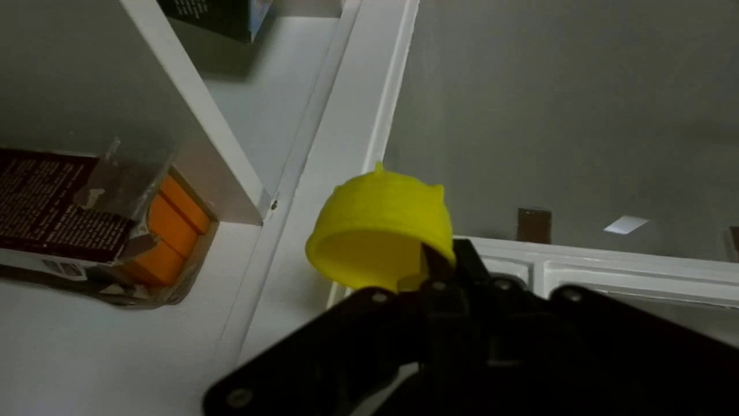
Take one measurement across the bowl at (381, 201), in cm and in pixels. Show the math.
Physical size: about 5.1 cm
Opposite edges: (321, 209), (455, 259)
Apparent size = sqrt((455 - 321)^2 + (259 - 209)^2) = 143 px
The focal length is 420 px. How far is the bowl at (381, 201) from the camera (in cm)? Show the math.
Distance = focal length * physical size / apparent size = 420 * 5.1 / 143 = 15.0 cm
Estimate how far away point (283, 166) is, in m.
0.38
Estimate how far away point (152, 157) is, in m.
0.28
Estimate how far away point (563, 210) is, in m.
0.35
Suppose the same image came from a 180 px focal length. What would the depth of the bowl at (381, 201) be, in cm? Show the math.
Distance = focal length * physical size / apparent size = 180 * 5.1 / 143 = 6.4 cm
